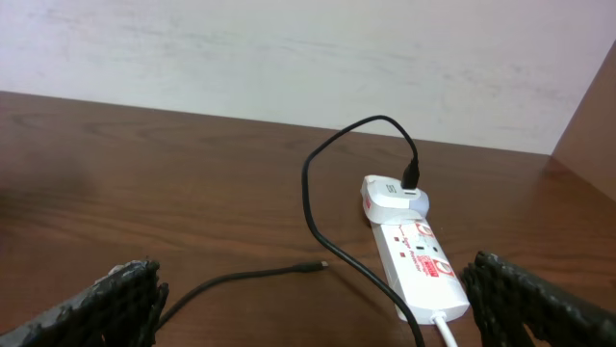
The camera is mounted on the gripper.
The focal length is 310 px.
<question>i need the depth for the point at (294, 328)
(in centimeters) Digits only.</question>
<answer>25.8</answer>
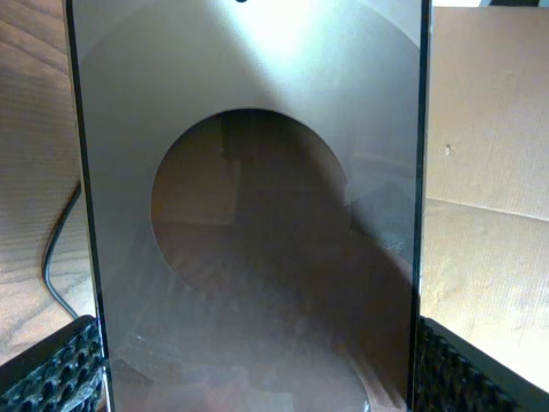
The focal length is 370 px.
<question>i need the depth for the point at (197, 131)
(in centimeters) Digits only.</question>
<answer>7.9</answer>
